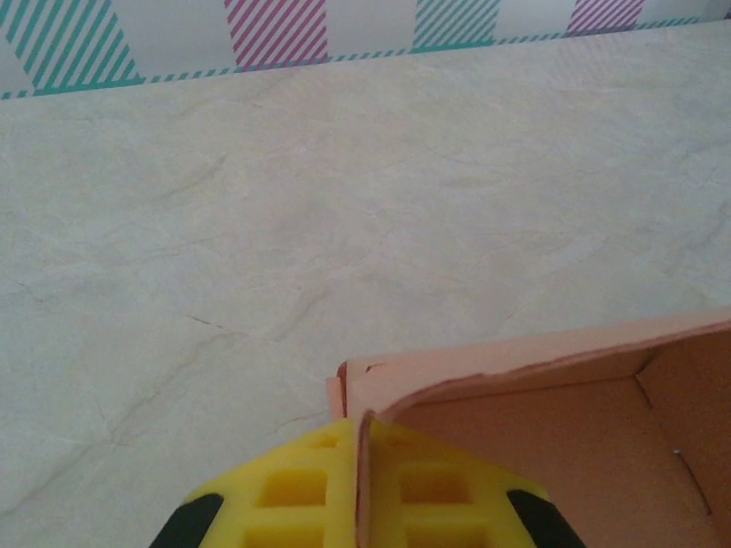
Find out if pixel <612, 150> is farther than 20cm from the camera
A) Yes B) No
-> A
Find the depth of pixel <637, 473>.
A) 19.8cm B) 34.8cm
-> A
How far is pixel <206, 75> from pixel <222, 378>?
A) 31.8cm B) 21.8cm
-> A
